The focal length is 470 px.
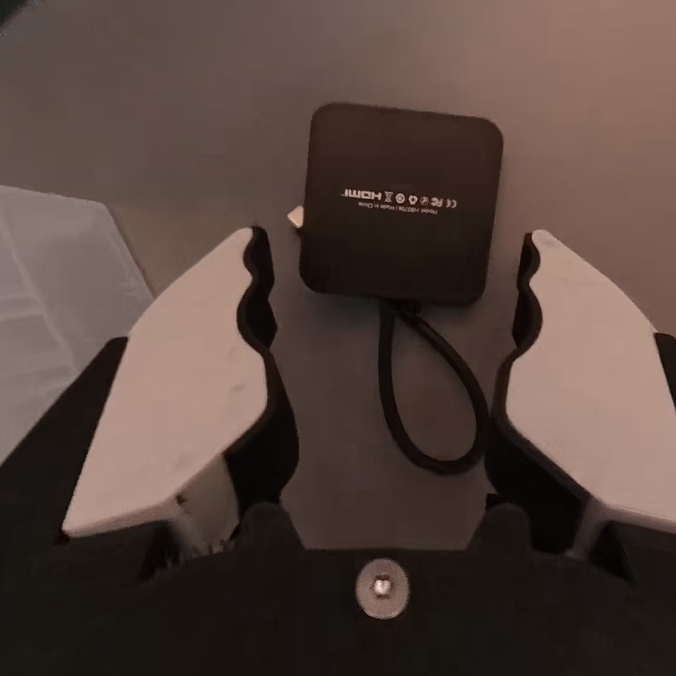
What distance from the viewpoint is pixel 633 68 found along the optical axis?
12.4 cm

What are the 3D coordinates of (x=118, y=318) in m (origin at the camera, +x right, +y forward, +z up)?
(-0.078, 0.184, 0.010)

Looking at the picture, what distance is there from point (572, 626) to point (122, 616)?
46 mm

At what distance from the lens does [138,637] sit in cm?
5.5

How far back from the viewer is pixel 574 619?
5.0 centimetres

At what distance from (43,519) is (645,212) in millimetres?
162

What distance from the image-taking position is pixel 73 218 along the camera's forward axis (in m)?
0.185

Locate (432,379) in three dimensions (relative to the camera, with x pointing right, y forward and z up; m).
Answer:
(0.036, 0.172, -0.013)

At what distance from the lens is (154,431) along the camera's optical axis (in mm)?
78

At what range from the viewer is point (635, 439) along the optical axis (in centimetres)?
6.8

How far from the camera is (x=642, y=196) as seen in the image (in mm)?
133

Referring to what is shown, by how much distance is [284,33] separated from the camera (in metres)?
0.160

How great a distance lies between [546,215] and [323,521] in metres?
0.145

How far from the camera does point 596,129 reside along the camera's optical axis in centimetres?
13.2

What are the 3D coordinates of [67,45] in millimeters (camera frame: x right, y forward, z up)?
(-112, 194, 124)
